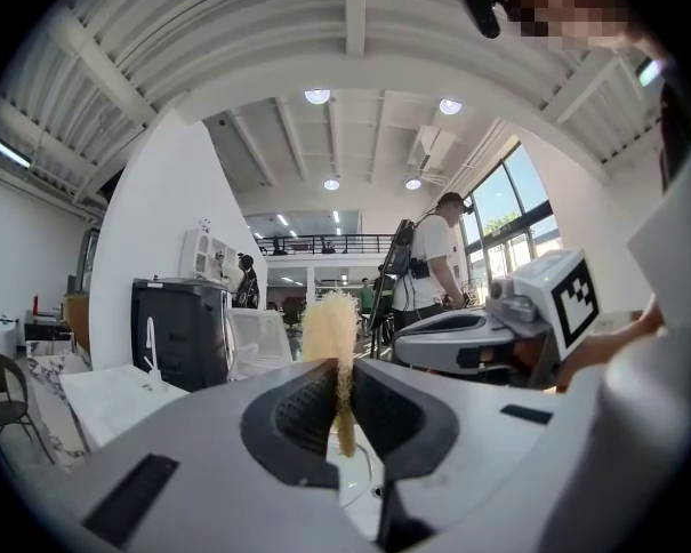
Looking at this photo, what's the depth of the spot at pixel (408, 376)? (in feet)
0.3 ft
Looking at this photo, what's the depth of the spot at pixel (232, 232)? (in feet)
10.2 ft
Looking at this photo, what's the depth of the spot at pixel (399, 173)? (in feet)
19.2 ft
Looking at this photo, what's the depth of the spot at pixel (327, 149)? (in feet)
16.9 ft
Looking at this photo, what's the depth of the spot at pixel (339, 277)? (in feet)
22.3 ft
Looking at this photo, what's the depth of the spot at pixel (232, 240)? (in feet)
10.2 ft
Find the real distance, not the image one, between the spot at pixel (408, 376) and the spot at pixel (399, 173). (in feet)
24.1 ft
